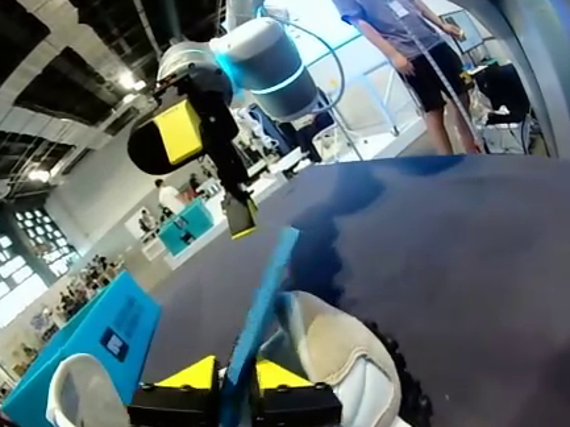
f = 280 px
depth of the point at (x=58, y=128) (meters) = 5.236
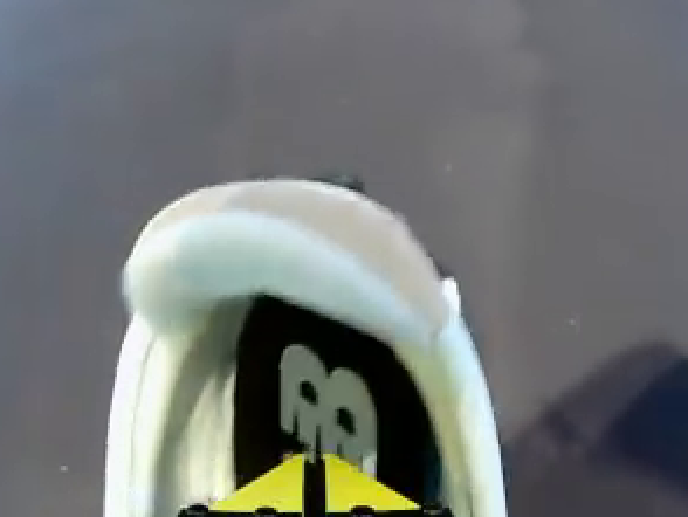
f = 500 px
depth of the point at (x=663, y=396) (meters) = 0.163
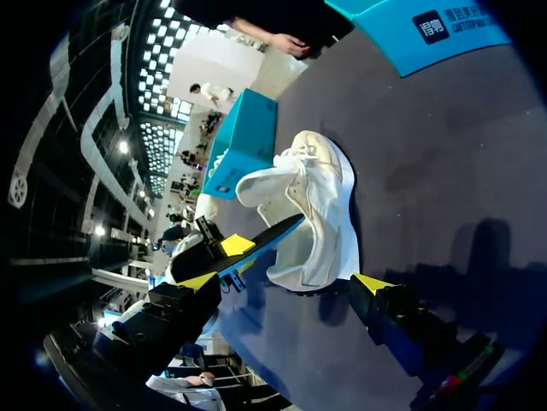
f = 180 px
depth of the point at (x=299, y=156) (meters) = 0.262
